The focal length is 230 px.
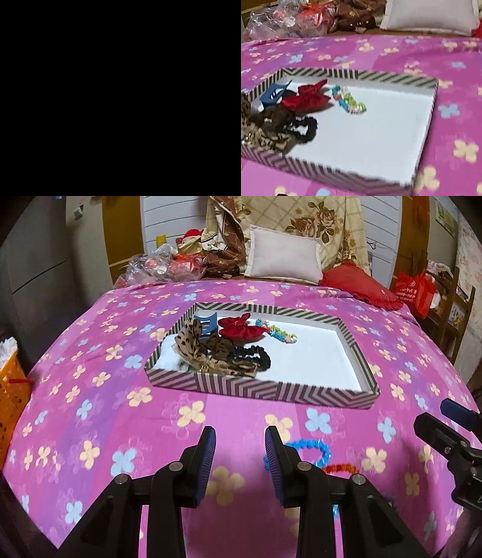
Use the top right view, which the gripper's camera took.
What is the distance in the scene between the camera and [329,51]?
0.648 m

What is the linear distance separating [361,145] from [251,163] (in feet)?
0.530

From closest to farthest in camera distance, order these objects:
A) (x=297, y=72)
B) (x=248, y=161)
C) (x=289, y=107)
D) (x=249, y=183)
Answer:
1. (x=249, y=183)
2. (x=248, y=161)
3. (x=289, y=107)
4. (x=297, y=72)

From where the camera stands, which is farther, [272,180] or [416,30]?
[416,30]

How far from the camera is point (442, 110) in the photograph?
0.351m

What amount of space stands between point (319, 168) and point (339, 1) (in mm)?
900

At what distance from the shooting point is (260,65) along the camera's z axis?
0.654 metres

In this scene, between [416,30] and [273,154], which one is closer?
[273,154]

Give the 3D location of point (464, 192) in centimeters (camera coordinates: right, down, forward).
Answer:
(11.2, 9.9, 21.6)

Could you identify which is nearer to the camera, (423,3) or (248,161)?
(248,161)

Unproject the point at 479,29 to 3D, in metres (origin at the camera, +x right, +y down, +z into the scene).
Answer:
(0.433, -0.272, 0.754)

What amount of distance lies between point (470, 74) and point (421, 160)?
276 mm

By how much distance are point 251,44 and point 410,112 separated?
77.6 cm

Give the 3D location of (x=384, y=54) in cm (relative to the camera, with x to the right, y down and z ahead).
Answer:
(5.2, -10.2, 53.3)

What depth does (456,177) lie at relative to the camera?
0.236 meters

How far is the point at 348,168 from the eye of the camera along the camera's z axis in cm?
26.7

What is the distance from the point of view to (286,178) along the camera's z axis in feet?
0.864

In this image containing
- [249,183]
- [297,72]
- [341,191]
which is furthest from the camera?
[297,72]

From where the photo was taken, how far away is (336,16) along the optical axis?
0.967 metres

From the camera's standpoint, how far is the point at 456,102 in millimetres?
365

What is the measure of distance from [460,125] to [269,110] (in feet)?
0.974

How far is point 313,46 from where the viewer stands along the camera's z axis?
0.726 meters

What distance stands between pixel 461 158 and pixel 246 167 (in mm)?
291
